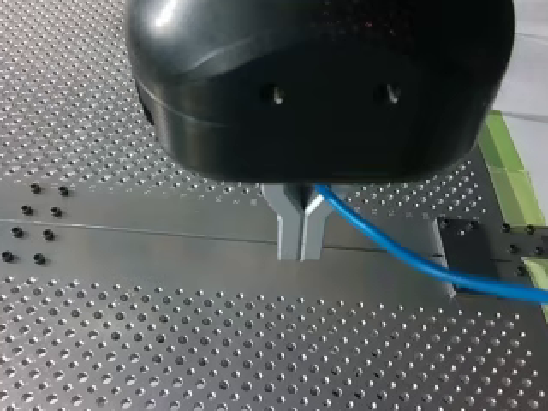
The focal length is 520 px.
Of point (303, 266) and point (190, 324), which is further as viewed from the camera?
point (303, 266)

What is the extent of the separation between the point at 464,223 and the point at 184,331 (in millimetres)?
338

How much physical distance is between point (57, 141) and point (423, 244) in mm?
439

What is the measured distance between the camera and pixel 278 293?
0.513m

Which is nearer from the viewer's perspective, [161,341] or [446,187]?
[161,341]

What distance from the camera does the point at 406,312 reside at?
516mm

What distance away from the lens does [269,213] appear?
22.85 inches

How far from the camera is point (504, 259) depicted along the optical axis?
576mm

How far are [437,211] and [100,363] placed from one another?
401mm

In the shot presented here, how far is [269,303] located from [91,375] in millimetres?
173

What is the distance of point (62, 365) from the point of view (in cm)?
44.0

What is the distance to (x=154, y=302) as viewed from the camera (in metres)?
0.490

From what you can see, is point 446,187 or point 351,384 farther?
point 446,187

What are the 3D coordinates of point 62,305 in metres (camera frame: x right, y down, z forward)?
(-0.196, 0.093, 0.477)

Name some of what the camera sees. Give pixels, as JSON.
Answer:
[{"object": "blue cable", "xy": [442, 274]}]

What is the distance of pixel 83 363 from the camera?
0.443m

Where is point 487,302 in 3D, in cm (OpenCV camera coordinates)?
(21.8, 9.9, 53.6)

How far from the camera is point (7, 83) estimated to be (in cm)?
67.0
